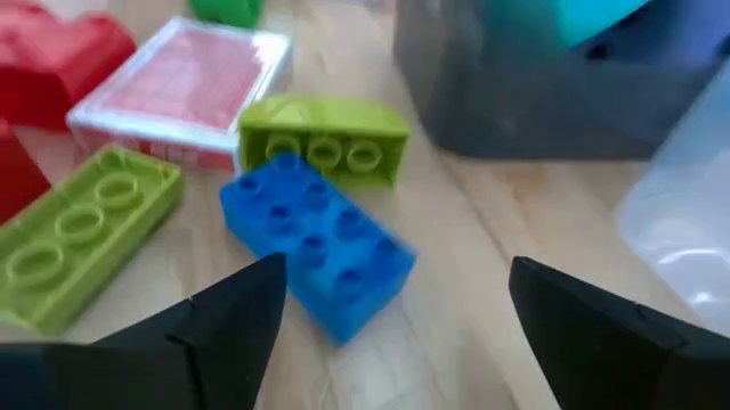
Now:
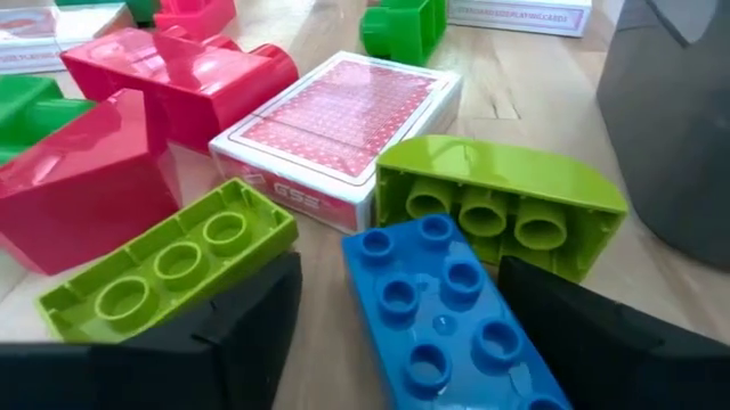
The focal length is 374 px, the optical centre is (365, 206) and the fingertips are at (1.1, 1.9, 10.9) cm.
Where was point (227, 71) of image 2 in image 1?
[63, 45]
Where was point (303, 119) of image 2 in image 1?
[159, 84]
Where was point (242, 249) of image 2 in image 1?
[138, 205]
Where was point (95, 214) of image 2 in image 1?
out of view
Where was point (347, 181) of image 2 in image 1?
[216, 136]
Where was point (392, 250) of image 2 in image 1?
[262, 187]
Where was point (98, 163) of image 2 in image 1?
out of view
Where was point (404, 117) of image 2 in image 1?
[251, 78]
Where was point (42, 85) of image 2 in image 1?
out of view
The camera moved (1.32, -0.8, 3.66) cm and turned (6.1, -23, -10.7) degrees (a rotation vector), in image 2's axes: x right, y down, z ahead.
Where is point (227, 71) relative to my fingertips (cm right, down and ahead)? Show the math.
Match in image 1: (63, 45)
Lens distortion: small
Corrected for the turn = (63, 45) rotated by (-6.1, 23, 10.7) degrees = (287, 85)
Parallax in x = 287 − 227 = 60 px
Pixels from centre = 287 − 365 = -78 px
Depth = (focal length × move right − pixels from centre × move ahead) ÷ parallax = (374 × 1.32 − (-78) × 3.66) ÷ 60 = (493.68 − (-285.48)) ÷ 60 = 779.16 ÷ 60 = 13.0 cm
Right of the camera = (x − centre x) × depth ÷ focal length = (227 − 365) × 13.0 ÷ 374 = -4.8 cm
Down from the camera = (y − centre y) × depth ÷ focal length = (71 − 206) × 13.0 ÷ 374 = -4.7 cm
Offset = (right, down, depth) − fingertips = (-4.8, -4.7, 13.0) − (1.1, 1.9, 10.9) = (-5.9, -6.6, 2.1) cm
Between the fingers? no
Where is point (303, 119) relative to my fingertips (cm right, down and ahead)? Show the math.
Match in image 1: (159, 84)
Lens distortion: small
Corrected for the turn = (159, 84) rotated by (-6.1, 23, 10.7) degrees = (347, 120)
Parallax in x = 347 − 303 = 44 px
Pixels from centre = 347 − 365 = -18 px
Depth = (focal length × move right − pixels from centre × move ahead) ÷ parallax = (374 × 1.32 − (-18) × 3.66) ÷ 44 = (493.68 − (-65.88)) ÷ 44 = 559.56 ÷ 44 = 12.7 cm
Right of the camera = (x − centre x) × depth ÷ focal length = (303 − 365) × 12.7 ÷ 374 = -2.1 cm
Down from the camera = (y − centre y) × depth ÷ focal length = (119 − 206) × 12.7 ÷ 374 = -3.0 cm
Offset = (right, down, depth) − fingertips = (-2.1, -3.0, 12.7) − (1.1, 1.9, 10.9) = (-3.2, -4.9, 1.8) cm
Between the fingers? no
